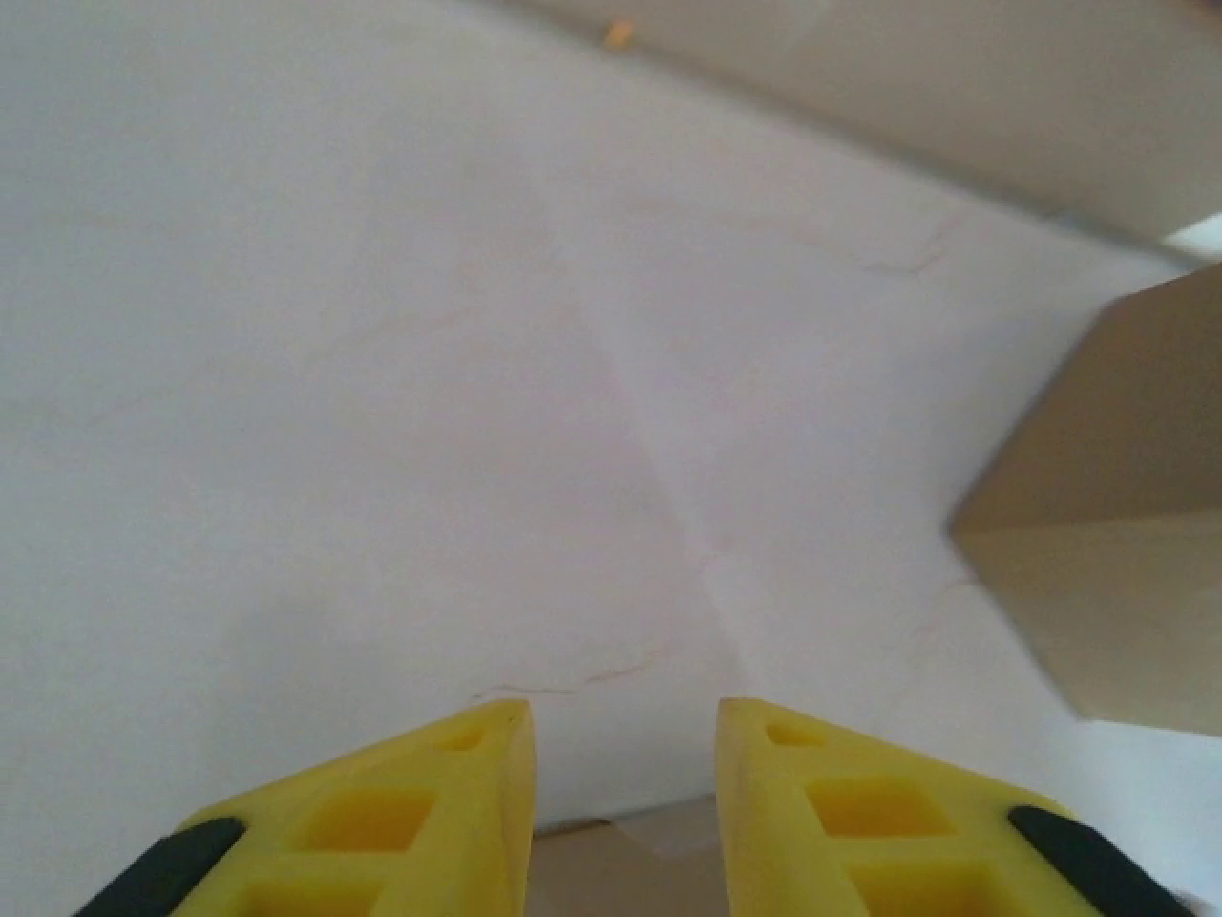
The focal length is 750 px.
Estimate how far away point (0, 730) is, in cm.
22.4
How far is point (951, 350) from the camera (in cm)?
41.5
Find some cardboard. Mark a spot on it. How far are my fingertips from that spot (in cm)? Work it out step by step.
Where the fingertips would meet: at (624, 737), depth: about 9.4 cm
Cardboard: at (1089, 526), depth: about 31.5 cm
Forward = object depth - fingertip depth = 31.5 - 9.4 = 22.1 cm
Right of the fingertips: about 20.0 cm
Down from the fingertips: about -0.6 cm
Total distance = sqrt(forward^2 + right^2 + down^2) = sqrt(22.1^2 + 20.0^2 + (-0.6)^2) = 29.8 cm
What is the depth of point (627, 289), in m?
0.342
